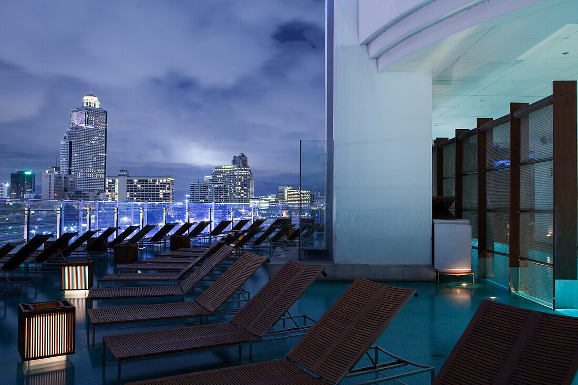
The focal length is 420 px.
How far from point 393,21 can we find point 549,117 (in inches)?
107

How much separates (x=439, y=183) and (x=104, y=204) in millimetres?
9916

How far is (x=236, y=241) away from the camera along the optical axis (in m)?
11.6

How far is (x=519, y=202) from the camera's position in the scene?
6.30 metres

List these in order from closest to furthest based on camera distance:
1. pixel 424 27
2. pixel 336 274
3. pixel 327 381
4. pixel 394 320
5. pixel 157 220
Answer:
pixel 327 381
pixel 394 320
pixel 424 27
pixel 336 274
pixel 157 220

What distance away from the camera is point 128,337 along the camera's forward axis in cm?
347

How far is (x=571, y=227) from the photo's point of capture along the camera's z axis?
527 centimetres

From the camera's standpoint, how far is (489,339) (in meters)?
2.54

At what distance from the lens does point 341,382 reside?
313 cm

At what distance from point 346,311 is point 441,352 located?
109 centimetres

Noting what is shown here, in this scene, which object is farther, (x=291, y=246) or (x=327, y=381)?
(x=291, y=246)

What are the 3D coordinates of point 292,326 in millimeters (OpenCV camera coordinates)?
(37, 1458, 4562)

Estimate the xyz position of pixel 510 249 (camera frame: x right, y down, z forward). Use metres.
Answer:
(3.35, 0.87, 6.37)

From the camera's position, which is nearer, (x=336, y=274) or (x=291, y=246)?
(x=336, y=274)

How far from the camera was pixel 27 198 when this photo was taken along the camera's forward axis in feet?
34.3

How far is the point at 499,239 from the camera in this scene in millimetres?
7109

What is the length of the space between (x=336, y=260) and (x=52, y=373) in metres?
5.04

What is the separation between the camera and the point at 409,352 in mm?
3785

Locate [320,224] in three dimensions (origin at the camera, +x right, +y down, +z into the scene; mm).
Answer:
(581, 595, 7820)

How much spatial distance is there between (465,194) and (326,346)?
21.8 ft

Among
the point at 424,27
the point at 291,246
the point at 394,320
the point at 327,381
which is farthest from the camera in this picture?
the point at 291,246

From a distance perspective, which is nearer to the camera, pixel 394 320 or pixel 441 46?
pixel 394 320

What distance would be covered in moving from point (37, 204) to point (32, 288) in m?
4.69
